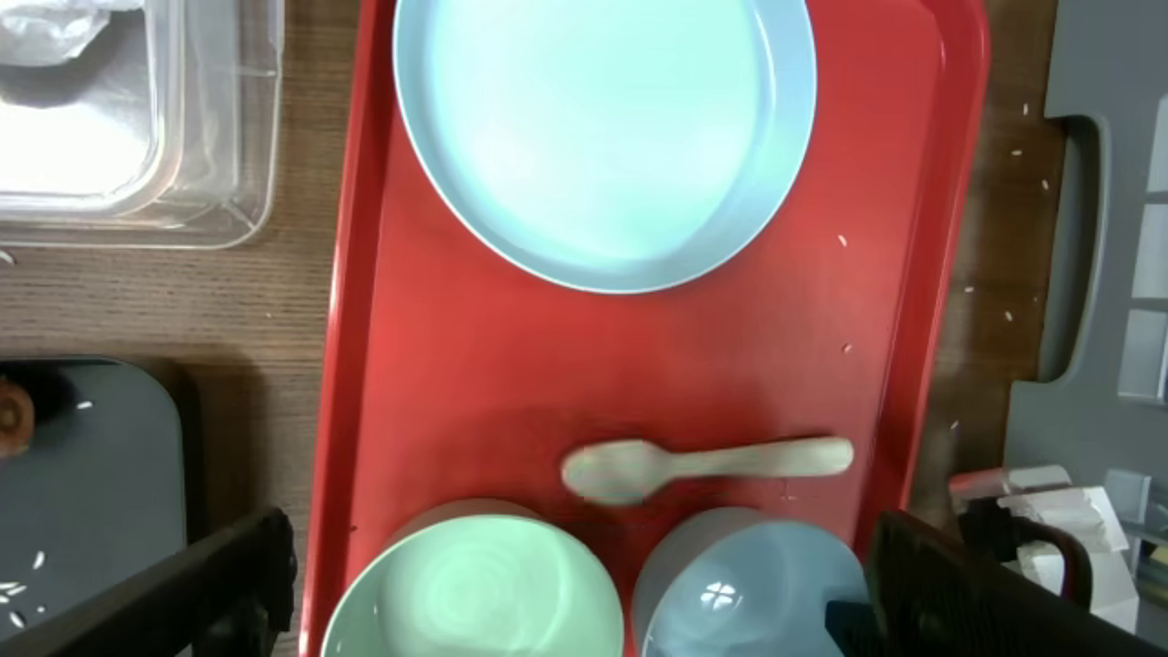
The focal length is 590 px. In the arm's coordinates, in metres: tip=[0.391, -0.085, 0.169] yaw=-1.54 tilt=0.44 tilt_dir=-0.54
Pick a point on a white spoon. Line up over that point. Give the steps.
White spoon: at (703, 464)
Spot straight below the gripper: (485, 370)
Offset right in the picture: about 0.107 m
Offset up in the picture: about -0.050 m
Picture right, in the arm's axes = (cos(yaw), sin(yaw)) = (cos(-1.54), sin(-1.54)) = (0.031, -1.000)
Picture up, in the arm's axes = (-sin(yaw), cos(yaw)) = (1.000, 0.031)
Move = offset right * picture right + offset up * picture up = 0.107 * (0.031, -1.000) + (-0.050) * (1.000, 0.031) = (-0.047, -0.109) m
Goal = tip + move = (0.391, -0.085) + (-0.047, -0.109) = (0.344, -0.194) m
Distance to move = sqrt((-0.047)^2 + (-0.109)^2) = 0.119 m
Already lined up (within 0.02 m)? 0.119 >= 0.02, so no
